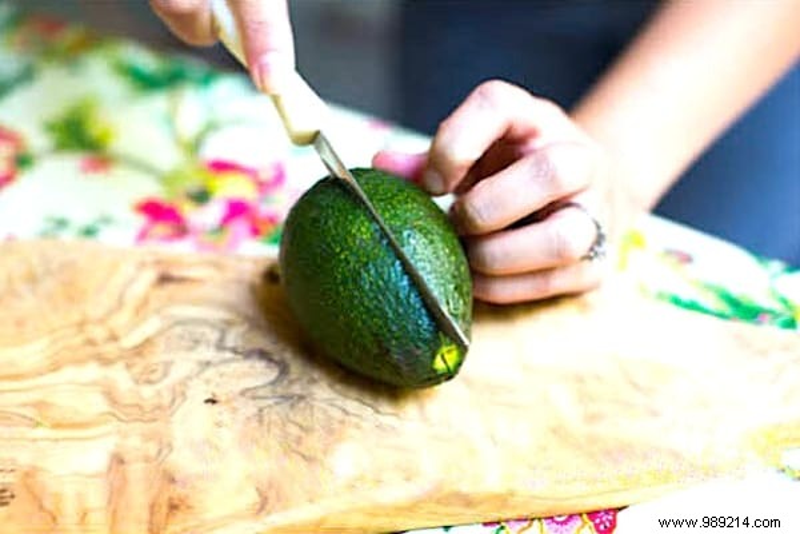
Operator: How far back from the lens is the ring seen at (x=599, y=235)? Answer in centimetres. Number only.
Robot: 69.6
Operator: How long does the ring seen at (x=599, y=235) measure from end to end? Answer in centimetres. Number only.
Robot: 2.4
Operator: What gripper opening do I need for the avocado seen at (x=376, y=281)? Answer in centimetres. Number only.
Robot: 8.5
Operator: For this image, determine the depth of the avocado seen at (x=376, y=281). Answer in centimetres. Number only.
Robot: 63.4
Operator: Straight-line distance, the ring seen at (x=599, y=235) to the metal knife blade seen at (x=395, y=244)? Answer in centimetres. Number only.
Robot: 10.2
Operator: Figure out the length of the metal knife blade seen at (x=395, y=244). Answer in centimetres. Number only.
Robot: 9.5
